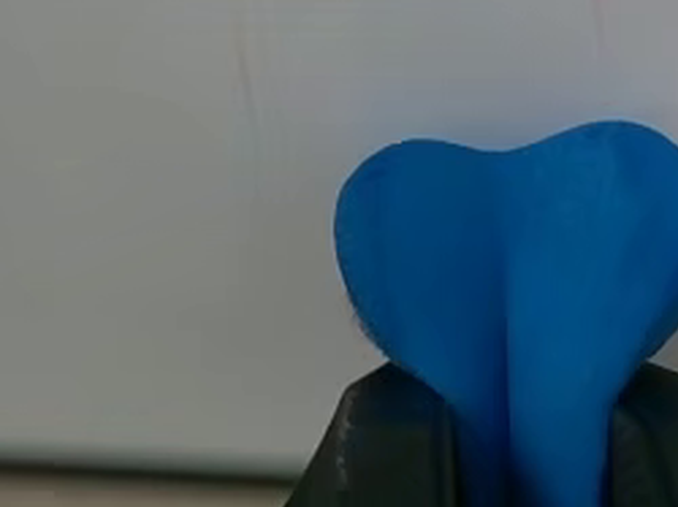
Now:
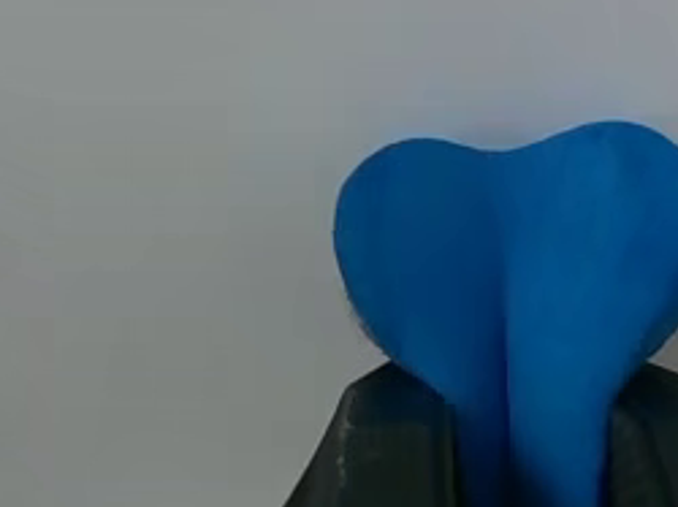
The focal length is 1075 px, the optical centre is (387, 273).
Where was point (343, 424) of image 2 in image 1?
on the gripper
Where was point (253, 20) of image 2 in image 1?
out of view
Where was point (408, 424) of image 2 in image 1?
on the gripper
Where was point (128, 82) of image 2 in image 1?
out of view
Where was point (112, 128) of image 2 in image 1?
out of view
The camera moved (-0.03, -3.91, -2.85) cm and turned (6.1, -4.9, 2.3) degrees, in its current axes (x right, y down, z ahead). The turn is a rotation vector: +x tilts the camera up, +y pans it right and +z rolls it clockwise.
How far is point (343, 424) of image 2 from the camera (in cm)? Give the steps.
In image 1: it moves with the camera, so can't triangulate
Depth: about 8.2 cm
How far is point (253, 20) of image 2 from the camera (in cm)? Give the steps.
In image 1: out of view, so can't triangulate
Depth: about 10.1 cm
